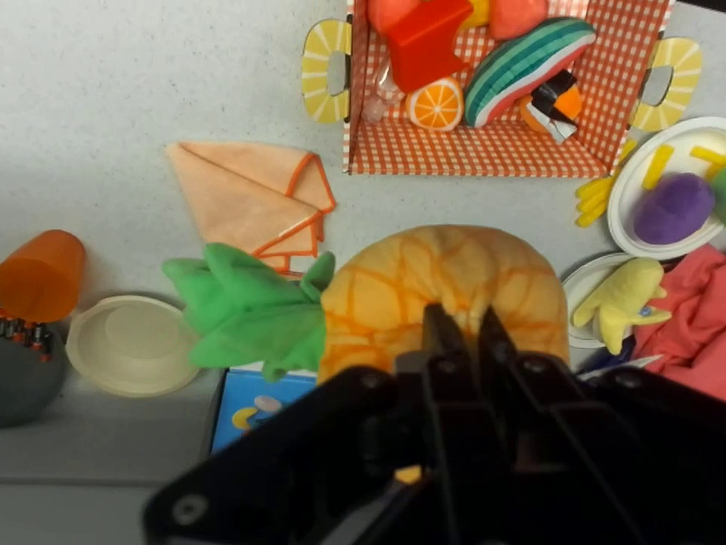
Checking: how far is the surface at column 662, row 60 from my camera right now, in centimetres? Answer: 47.5
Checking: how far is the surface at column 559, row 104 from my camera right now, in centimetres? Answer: 53.0
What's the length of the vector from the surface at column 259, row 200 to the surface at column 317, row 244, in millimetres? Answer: 79
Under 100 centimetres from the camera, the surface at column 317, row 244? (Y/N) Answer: Y
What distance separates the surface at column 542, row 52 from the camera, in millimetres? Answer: 499
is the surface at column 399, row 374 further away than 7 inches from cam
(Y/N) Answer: N
